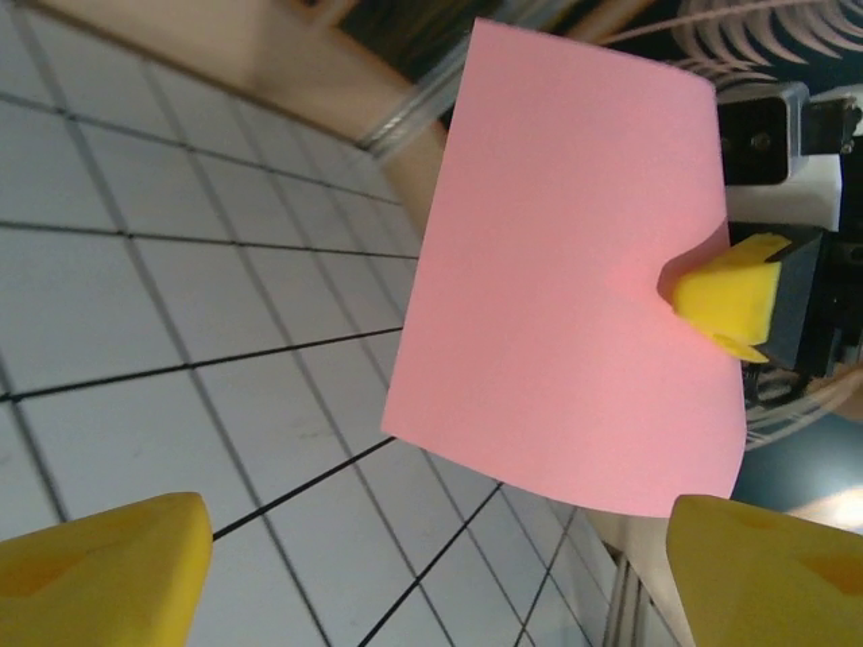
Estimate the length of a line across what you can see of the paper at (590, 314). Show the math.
Actual size ≈ 19.2 cm
Endpoints: (548, 495), (649, 62)
Size in the image = √((649 - 548)² + (495 - 62)²) = 445 px
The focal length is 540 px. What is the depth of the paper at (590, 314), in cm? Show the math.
Depth = focal length · actual size / size in the image = 540 · 19.2 / 445 = 23.3 cm
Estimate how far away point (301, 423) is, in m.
0.385
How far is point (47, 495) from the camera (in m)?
0.232
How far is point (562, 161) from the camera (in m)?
0.209
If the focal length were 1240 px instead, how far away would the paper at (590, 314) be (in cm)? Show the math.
Depth = focal length · actual size / size in the image = 1240 · 19.2 / 445 = 53.5 cm
